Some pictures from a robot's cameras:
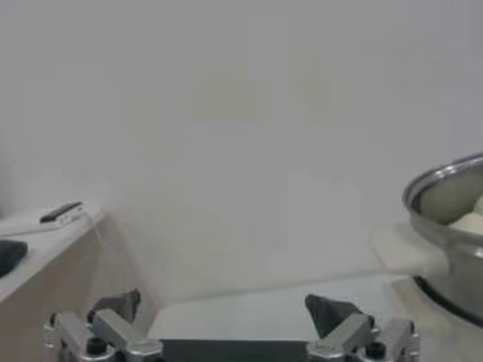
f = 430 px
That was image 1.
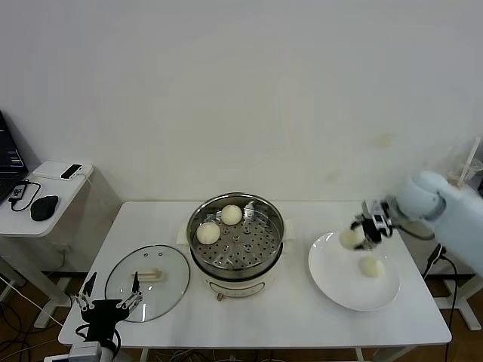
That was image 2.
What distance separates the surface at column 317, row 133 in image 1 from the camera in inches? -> 27.6 inches
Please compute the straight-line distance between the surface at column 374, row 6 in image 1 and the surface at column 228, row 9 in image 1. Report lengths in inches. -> 8.6 inches
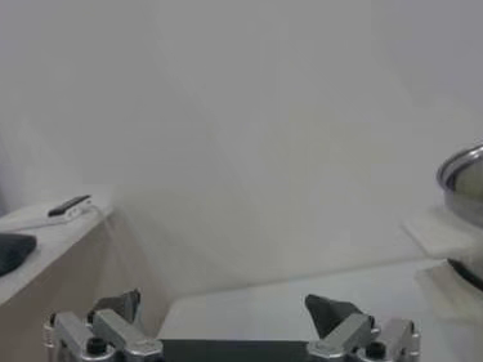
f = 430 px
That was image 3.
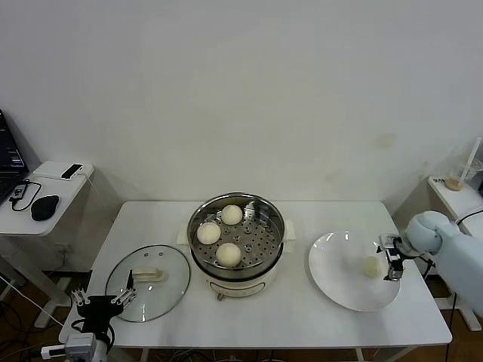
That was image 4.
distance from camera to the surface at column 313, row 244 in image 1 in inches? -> 29.0 inches
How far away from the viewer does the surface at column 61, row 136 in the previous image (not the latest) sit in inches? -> 28.6 inches
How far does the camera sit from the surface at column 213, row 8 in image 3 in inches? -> 26.0 inches
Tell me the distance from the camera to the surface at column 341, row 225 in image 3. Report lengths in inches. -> 28.0 inches
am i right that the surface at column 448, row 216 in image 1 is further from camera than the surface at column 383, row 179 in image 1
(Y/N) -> N
